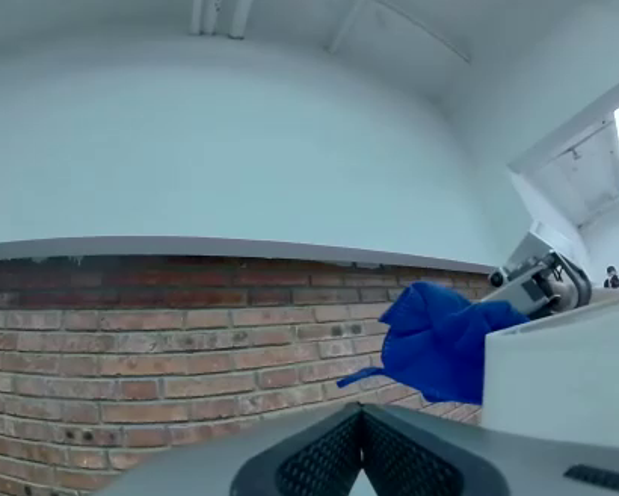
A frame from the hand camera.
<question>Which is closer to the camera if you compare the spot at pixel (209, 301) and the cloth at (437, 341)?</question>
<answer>the cloth at (437, 341)</answer>
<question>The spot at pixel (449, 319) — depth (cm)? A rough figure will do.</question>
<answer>about 14 cm</answer>
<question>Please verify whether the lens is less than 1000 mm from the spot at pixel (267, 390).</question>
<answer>yes</answer>
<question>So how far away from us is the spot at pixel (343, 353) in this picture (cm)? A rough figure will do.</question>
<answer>about 67 cm</answer>
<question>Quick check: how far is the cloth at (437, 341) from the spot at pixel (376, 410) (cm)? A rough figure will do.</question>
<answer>about 9 cm</answer>
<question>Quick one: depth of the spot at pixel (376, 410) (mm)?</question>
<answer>about 84 mm</answer>
